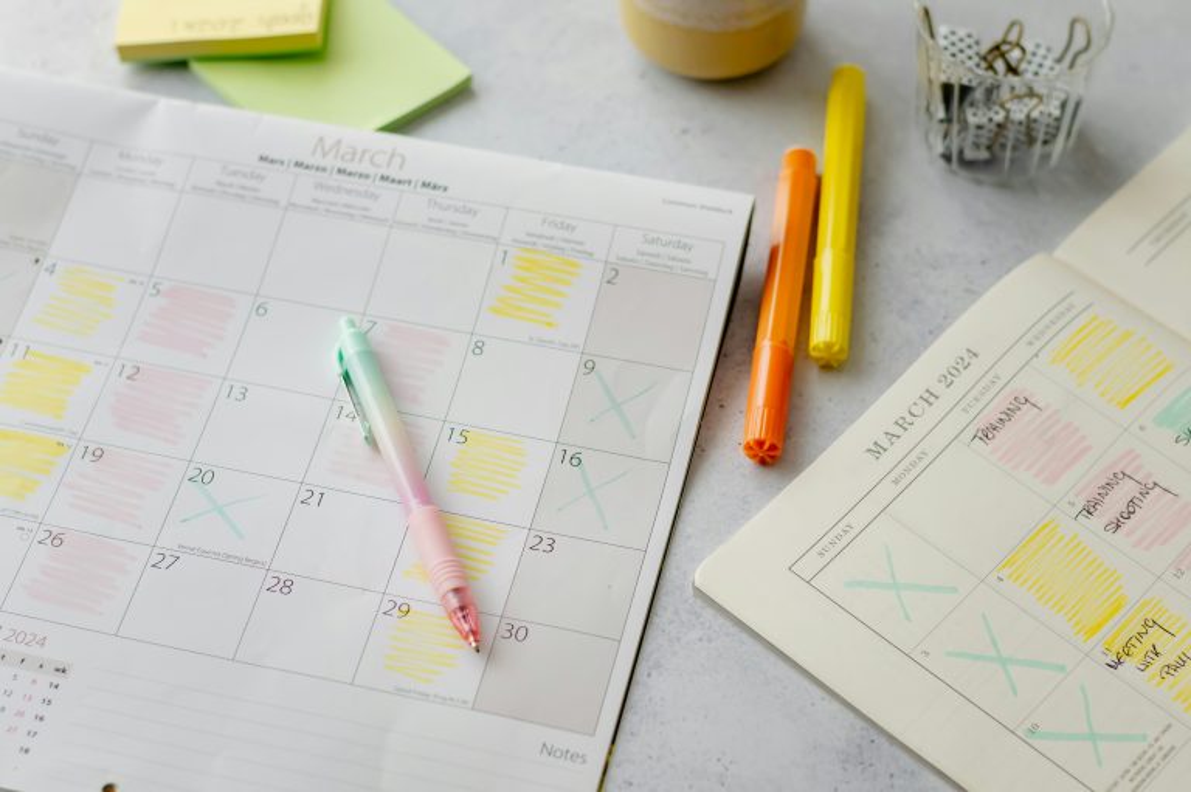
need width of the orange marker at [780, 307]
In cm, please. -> approx. 1.3 centimeters
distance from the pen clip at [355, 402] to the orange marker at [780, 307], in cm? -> approx. 16.2 centimeters
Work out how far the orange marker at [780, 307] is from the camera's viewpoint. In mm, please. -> approx. 736 millimeters
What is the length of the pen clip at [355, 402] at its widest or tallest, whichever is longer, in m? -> approx. 0.038 meters
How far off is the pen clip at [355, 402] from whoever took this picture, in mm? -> approx. 726 millimeters
